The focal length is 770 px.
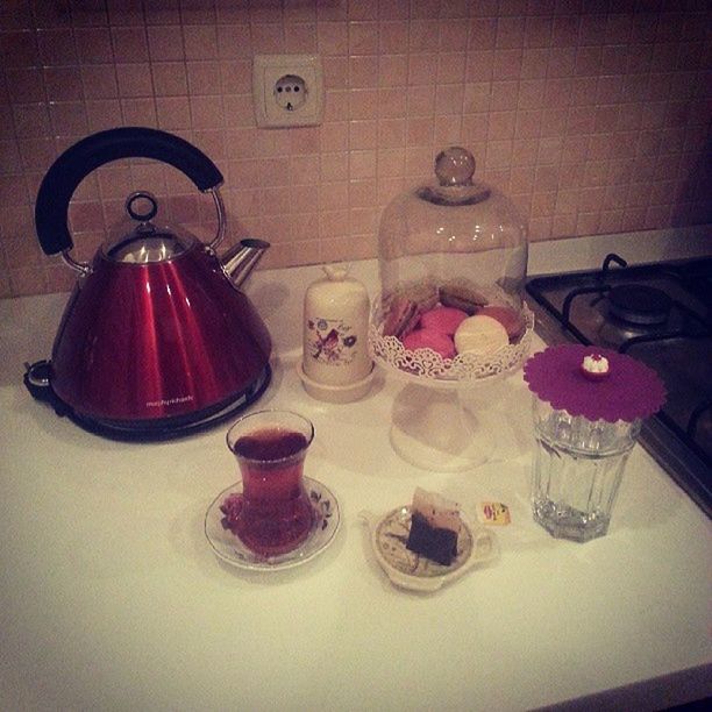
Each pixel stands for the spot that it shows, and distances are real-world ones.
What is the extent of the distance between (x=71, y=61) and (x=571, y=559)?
765 millimetres

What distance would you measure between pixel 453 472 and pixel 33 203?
2.01ft

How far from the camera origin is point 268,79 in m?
0.95

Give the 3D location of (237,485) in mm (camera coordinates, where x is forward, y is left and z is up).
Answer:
(761, 116, -128)

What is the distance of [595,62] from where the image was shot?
3.48ft

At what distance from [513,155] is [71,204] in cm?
60

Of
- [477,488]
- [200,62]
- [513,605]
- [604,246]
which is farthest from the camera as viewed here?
[604,246]

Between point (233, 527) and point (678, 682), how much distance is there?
391mm

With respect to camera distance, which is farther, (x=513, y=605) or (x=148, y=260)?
(x=148, y=260)

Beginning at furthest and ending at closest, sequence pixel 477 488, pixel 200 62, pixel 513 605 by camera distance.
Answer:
pixel 200 62, pixel 477 488, pixel 513 605

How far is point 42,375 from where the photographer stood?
0.87 metres

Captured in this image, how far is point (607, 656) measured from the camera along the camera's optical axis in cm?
60

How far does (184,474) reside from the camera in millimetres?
796

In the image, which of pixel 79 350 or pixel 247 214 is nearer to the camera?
pixel 79 350

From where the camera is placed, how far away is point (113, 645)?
616mm

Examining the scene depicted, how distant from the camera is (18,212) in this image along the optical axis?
96cm

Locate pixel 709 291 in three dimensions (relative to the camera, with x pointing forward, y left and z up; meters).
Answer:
(1.12, -0.51, 0.09)

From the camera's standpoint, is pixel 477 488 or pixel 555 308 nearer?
pixel 477 488

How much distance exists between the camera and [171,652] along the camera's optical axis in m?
0.61

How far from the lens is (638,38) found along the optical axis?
1059mm

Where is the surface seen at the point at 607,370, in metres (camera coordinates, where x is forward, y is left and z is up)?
(0.66, -0.21, -0.01)

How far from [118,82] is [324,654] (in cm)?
69

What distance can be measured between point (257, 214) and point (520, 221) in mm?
355
